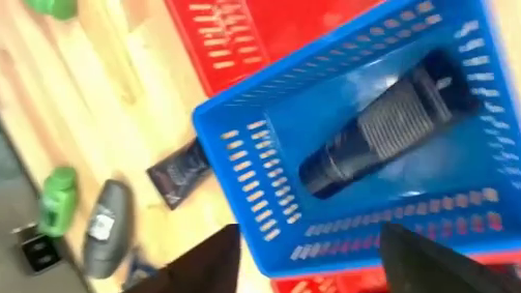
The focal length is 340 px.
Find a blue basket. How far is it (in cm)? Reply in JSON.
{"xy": [456, 191], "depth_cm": 19.4}
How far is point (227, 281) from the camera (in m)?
0.088
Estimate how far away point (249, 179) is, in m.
0.217
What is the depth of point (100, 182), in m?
0.373
